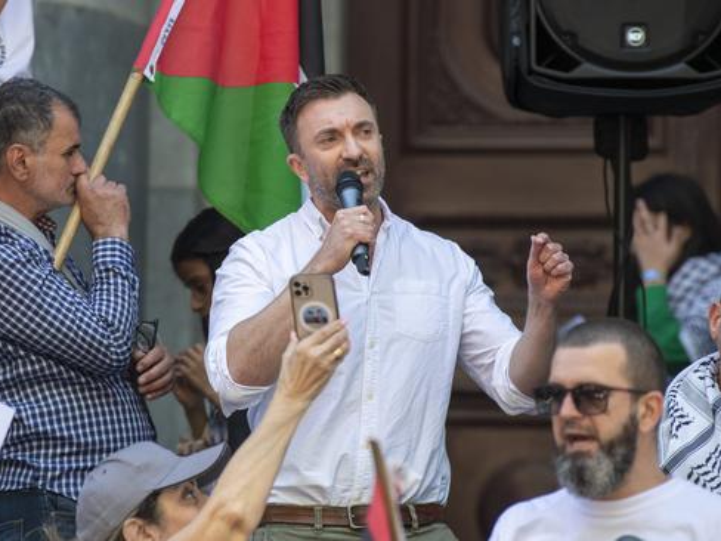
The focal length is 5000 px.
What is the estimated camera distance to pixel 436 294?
12.6 metres

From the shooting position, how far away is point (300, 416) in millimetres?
10437

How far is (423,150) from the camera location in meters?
19.3

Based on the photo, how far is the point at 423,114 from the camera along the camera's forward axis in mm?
19377

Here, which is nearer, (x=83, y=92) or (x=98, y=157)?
(x=98, y=157)

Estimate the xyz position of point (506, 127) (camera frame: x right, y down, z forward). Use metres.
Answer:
(0.56, -0.55, 19.25)

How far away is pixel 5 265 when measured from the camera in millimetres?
13026

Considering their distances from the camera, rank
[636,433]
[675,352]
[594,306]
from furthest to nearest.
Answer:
[594,306] > [675,352] > [636,433]

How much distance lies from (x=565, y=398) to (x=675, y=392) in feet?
8.90

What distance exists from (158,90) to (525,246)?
3956 millimetres

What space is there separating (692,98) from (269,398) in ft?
8.48

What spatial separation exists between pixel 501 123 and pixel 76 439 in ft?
21.2

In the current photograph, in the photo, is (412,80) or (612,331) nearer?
(612,331)

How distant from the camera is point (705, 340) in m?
15.8

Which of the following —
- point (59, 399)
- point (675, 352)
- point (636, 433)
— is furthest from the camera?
point (675, 352)

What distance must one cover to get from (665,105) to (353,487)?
2868 millimetres

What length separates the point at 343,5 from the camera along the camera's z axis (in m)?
19.4

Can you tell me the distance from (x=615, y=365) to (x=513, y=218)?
27.5ft

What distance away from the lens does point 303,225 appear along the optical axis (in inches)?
506

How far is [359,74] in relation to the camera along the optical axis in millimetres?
19375

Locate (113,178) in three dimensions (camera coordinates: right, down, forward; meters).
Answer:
(-0.86, -0.32, 17.43)

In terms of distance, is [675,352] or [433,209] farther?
[433,209]

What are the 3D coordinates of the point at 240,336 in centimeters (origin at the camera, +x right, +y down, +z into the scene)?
(-29, 16, 1205)
